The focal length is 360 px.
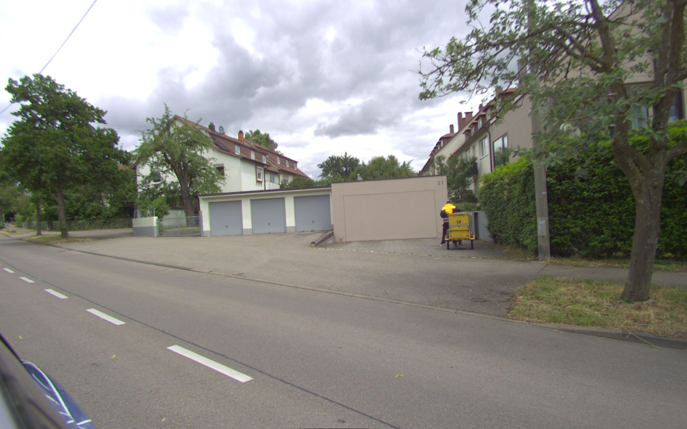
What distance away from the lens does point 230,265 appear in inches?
440

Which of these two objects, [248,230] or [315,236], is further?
[248,230]

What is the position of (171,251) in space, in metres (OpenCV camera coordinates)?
(-7.51, 1.65, 16.10)

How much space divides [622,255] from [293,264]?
27.3 feet

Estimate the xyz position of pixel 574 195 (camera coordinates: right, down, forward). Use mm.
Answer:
(6052, -456, 9139)

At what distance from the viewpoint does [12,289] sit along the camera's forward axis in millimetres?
8390

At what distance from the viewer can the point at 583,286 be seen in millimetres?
5986

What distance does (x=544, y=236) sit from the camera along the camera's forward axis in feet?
28.6

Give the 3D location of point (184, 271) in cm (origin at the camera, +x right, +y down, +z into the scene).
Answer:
(-457, 167, 1062)

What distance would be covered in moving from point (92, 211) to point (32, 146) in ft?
73.7

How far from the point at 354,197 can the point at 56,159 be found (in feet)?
56.5

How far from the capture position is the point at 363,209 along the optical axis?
18.9 m

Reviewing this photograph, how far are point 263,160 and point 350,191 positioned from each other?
95.1 ft

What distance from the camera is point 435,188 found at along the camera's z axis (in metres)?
18.4

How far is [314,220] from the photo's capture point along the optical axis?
70.2ft

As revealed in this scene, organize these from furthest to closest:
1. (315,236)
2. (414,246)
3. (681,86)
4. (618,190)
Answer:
(315,236), (414,246), (618,190), (681,86)

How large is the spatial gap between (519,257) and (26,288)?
12.4 meters

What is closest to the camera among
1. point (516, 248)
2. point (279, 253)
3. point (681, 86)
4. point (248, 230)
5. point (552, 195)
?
point (681, 86)

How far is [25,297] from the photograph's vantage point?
24.2 feet

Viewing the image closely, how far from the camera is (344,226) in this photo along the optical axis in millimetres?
19085

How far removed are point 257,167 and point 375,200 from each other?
21.9 metres

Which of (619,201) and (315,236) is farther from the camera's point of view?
(315,236)

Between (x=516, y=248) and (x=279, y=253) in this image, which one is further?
(x=279, y=253)
